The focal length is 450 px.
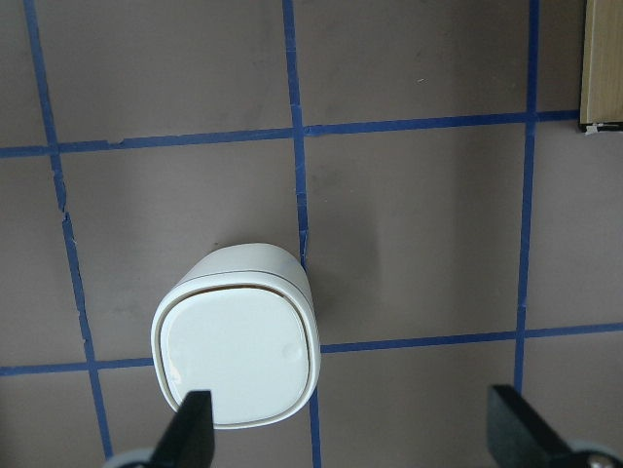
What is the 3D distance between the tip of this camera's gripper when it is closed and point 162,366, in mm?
235

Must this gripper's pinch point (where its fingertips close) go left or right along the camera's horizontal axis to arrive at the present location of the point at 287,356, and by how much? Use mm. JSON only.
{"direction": "left", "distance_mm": 34}

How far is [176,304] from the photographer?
337mm

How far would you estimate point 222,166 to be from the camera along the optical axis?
0.45 metres

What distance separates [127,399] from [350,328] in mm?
264

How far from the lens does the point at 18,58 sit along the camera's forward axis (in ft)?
1.37

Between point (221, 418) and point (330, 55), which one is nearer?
point (221, 418)

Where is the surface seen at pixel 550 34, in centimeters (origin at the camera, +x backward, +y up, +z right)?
(-43.3, 19.0, 22.5)

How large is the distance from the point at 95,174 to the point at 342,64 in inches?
10.45

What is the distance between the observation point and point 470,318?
0.50 metres

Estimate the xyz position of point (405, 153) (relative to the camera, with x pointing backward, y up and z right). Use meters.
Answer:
(-0.454, 0.078, 0.089)

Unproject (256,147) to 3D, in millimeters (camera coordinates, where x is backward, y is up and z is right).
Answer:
(-447, 83, -60)

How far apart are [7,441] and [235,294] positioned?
39.6cm

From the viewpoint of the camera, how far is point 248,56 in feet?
1.40

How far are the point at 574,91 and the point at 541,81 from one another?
3.6cm

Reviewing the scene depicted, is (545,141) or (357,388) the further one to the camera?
(357,388)

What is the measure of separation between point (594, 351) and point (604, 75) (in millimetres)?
302

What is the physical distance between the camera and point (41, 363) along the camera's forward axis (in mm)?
492

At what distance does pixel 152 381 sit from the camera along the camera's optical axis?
1.643 feet

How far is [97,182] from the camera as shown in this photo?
0.45 m

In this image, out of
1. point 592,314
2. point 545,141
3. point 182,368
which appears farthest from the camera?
point 592,314

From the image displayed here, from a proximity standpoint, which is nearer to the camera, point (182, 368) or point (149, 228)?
point (182, 368)

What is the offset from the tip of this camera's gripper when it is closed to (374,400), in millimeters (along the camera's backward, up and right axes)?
(-356, -134, 54)

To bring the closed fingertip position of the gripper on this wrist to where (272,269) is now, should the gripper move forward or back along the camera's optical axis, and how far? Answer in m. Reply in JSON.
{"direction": "forward", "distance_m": 0.198}

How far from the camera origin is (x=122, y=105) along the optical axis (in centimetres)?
43.3

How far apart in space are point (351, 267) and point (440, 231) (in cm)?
10.1

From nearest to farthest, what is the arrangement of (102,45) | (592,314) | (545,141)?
(102,45), (545,141), (592,314)
